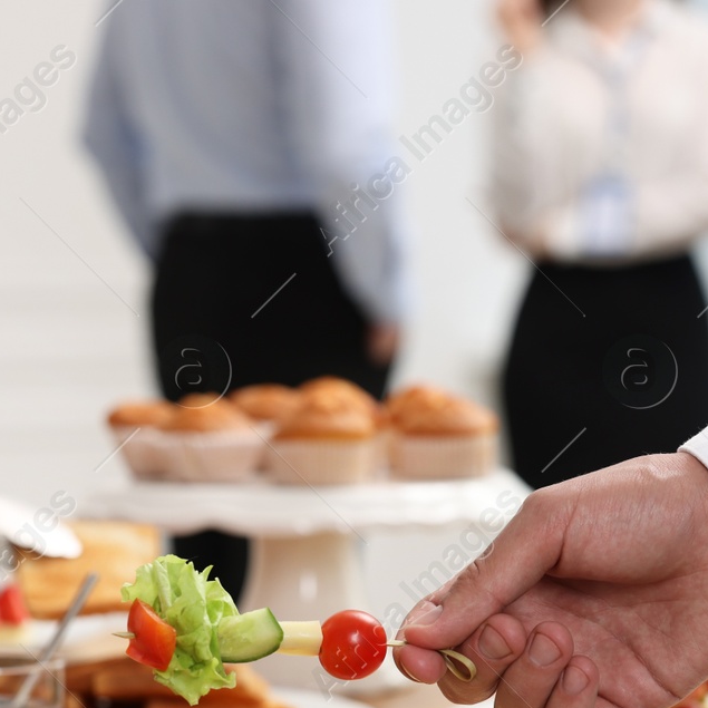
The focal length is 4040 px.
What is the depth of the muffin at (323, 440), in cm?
261.4
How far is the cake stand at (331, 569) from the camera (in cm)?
234.0
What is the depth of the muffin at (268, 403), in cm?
285.3
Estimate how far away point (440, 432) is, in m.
2.62
